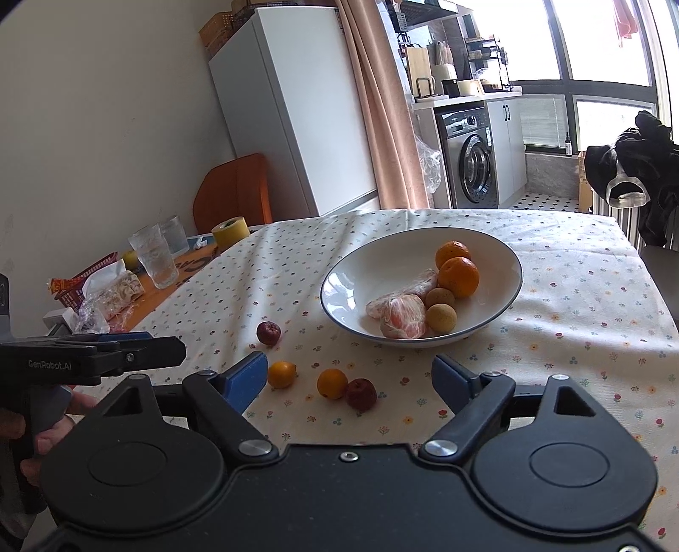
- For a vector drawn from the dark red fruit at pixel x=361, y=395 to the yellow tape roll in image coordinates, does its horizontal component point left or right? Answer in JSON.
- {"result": "left"}
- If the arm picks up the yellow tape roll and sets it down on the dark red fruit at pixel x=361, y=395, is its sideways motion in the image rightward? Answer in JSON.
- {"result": "yes"}
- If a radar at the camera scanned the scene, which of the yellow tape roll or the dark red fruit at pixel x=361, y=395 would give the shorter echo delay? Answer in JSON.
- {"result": "the dark red fruit"}
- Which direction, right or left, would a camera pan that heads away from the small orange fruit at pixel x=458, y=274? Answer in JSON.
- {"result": "left"}
